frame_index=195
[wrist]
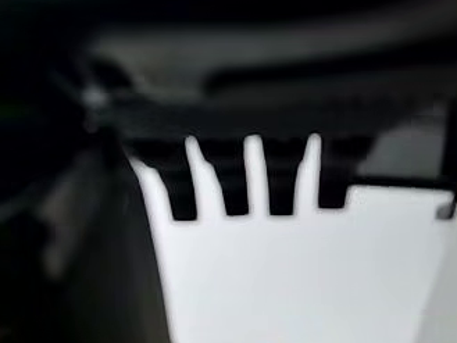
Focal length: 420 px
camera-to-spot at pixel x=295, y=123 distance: 7.3 cm
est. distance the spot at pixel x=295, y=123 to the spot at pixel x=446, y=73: 2.5 cm
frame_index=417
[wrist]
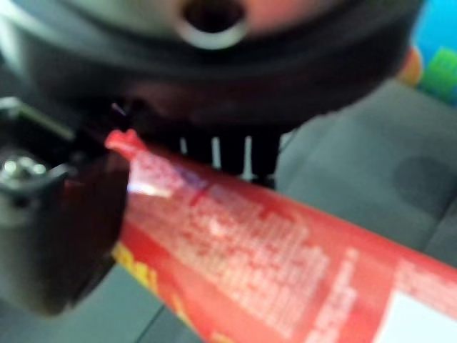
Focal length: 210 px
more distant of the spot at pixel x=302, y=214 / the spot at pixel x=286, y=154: the spot at pixel x=286, y=154
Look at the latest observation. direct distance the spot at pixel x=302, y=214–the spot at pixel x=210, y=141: 5.9 cm
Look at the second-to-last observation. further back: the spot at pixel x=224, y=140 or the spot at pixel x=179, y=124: the spot at pixel x=224, y=140
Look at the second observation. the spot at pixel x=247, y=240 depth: 7.9 cm
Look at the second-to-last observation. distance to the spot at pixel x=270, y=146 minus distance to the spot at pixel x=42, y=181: 7.0 cm
